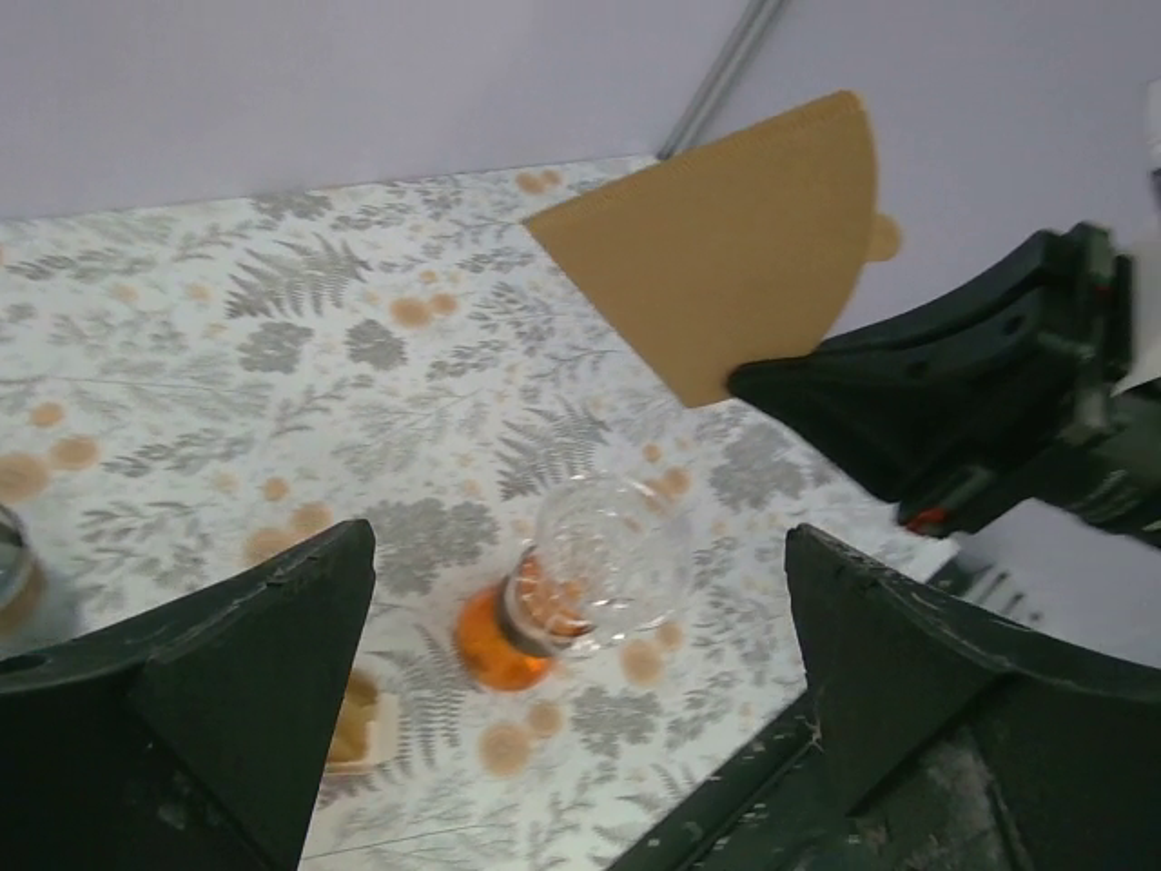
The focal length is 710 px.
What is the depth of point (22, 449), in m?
0.52
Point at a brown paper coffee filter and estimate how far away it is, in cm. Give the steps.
Position in the image: (722, 254)
Edges: (604, 316), (873, 207)
Apparent size = sqrt((873 - 604)**2 + (316 - 207)**2) = 290 px
Physical size ~ 9.9 cm
Depth = focal length * physical size / apparent size = 710 * 9.9 / 290 = 24.2 cm
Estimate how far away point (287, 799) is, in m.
0.11
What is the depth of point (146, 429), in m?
0.56
